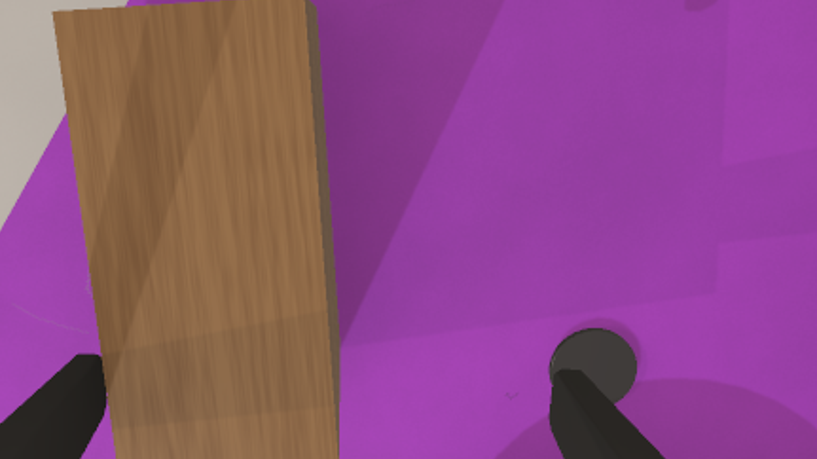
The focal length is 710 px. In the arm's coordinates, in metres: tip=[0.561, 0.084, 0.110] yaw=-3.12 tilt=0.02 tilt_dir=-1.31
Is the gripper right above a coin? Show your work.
Coin: pixel (598, 361)
Where the gripper would land: (333, 300)
Offset right in the image ≈ 0.073 m
Offset up in the image ≈ -0.015 m
Image right, in the arm's axes = (cos(yaw), sin(yaw)) = (cos(-3.12), sin(-3.12)) = (-1.000, -0.022)
Image up, in the arm's axes = (-sin(yaw), cos(yaw)) = (0.022, -1.000)
Move = offset right * image right + offset up * image up = 0.073 * (-1.000, -0.022) + (-0.015) * (0.022, -1.000) = (-0.073, 0.013) m
Goal = tip + move = (0.561, 0.084) + (-0.073, 0.013) = (0.488, 0.097) m
Length of the move = sqrt((-0.073)^2 + 0.013^2) = 0.074 m
Lined up (within 0.02 m)? 0.074 >= 0.02, so no
